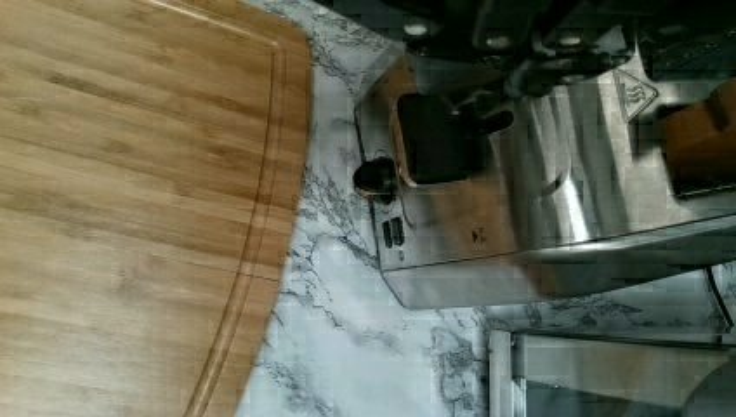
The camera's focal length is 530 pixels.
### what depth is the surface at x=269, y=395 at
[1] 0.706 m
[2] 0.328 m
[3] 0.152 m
[2] 0.328 m

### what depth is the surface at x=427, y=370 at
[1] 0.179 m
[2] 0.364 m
[2] 0.364 m

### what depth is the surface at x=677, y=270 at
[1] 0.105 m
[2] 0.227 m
[2] 0.227 m

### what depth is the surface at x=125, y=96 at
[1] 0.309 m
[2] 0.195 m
[1] 0.309 m

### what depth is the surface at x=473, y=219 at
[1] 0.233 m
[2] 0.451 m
[1] 0.233 m

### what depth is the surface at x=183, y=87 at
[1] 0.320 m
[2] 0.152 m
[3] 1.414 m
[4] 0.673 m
[1] 0.320 m

